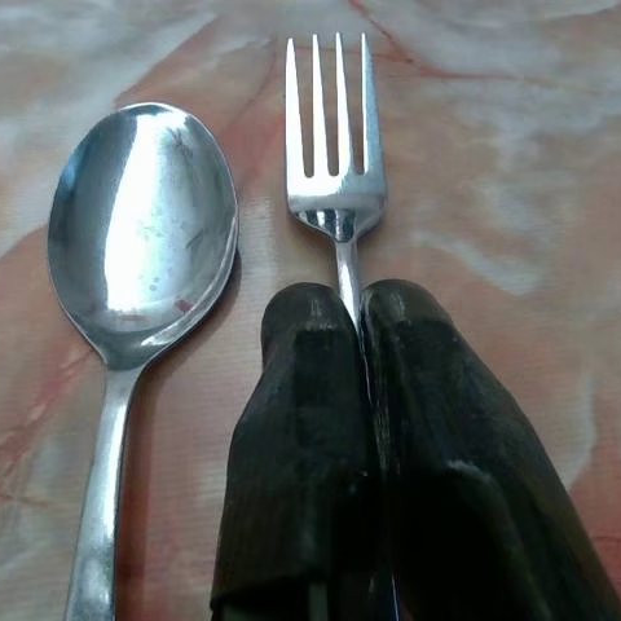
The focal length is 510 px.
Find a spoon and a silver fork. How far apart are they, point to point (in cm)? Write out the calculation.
Spoon: at (144, 210), depth ≈ 10.7 cm
Silver fork: at (343, 203), depth ≈ 12.8 cm
Offset in the image plane ≈ 4.5 cm
Depth offset = 12.8 - 10.7 = 2.1 cm
Straight-line distance = sqrt(offset in the image plane^2 + depth offset^2) = sqrt(4.5^2 + 2.1^2) = 5.0 cm
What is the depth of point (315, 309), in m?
0.095
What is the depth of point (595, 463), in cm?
9.4
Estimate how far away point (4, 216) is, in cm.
12.6
